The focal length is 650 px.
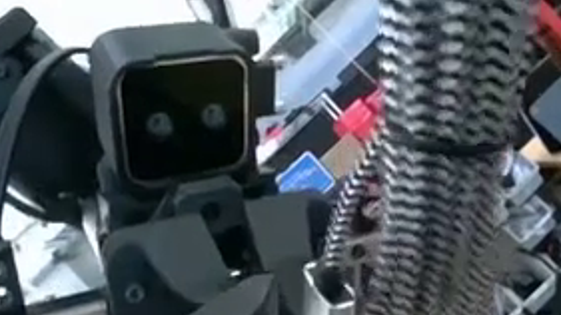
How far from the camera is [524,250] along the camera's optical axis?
2.071 metres

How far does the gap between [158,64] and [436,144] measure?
0.128 m

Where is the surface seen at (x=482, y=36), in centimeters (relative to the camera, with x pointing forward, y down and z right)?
(9.4, -1.8, 3.0)

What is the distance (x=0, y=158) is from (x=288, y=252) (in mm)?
117

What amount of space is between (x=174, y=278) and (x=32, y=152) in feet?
0.350

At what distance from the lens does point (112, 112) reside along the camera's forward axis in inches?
8.41

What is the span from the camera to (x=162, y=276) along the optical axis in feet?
0.604

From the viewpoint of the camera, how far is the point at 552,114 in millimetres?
2054

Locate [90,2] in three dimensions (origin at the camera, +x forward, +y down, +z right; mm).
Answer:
(3818, -867, -1049)

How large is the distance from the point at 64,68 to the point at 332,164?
1962 mm

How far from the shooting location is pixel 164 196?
0.749 ft

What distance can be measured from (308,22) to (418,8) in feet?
16.568

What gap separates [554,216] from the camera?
206.4 cm

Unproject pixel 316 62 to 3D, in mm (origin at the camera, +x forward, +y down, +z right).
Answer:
(5025, -727, 298)

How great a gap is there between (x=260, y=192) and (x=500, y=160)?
135 millimetres

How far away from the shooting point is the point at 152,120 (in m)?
0.219

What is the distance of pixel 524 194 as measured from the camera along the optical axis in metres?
2.046

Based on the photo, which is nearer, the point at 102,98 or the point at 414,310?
the point at 414,310

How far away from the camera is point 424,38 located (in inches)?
3.77
